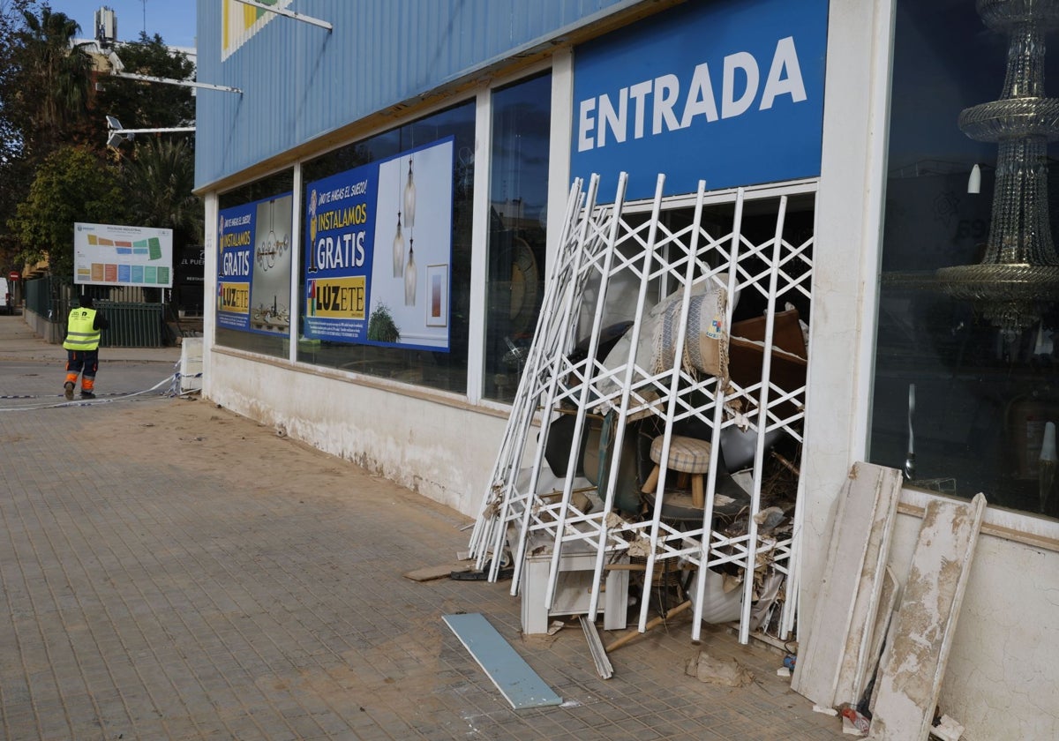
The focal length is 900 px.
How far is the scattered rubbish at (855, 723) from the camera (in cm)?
372.3
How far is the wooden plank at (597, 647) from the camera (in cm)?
446.5
